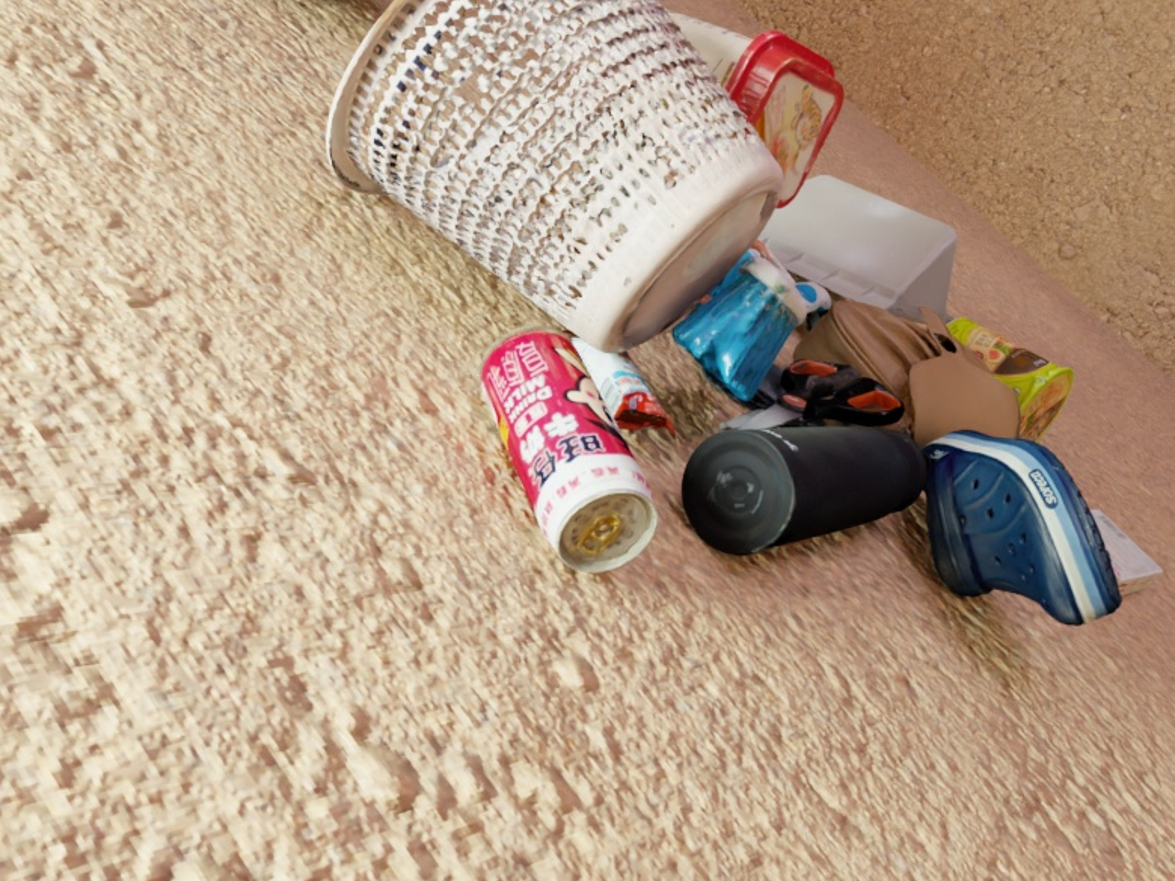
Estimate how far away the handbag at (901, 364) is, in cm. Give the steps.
Edges: (833, 303), (1017, 436)
True span ≈ 18.7 cm
Span in pixels = √((1017 - 833)² + (436 - 303)²) = 227 px
Focal length ≈ 1380 px
Depth = focal length · true span / span in pixels = 1380 · 18.7 / 227 = 113.7 cm
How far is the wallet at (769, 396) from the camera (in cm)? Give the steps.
Edges: (805, 322), (720, 429)
True span ≈ 10.2 cm
Span in pixels = √((805 - 720)² + (429 - 322)²) = 137 px
Depth = focal length · true span / span in pixels = 1380 · 10.2 / 137 = 102.7 cm
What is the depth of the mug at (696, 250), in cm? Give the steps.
Edges: (779, 169), (602, 348)
True span ≈ 18.2 cm
Span in pixels = √((779 - 602)² + (348 - 169)²) = 252 px
Depth = focal length · true span / span in pixels = 1380 · 18.2 / 252 = 99.7 cm
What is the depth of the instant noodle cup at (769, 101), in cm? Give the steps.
Edges: (673, 11), (783, 206)
True span ≈ 15.4 cm
Span in pixels = √((783 - 673)² + (206 - 11)²) = 224 px
Depth = focal length · true span / span in pixels = 1380 · 15.4 / 224 = 94.9 cm
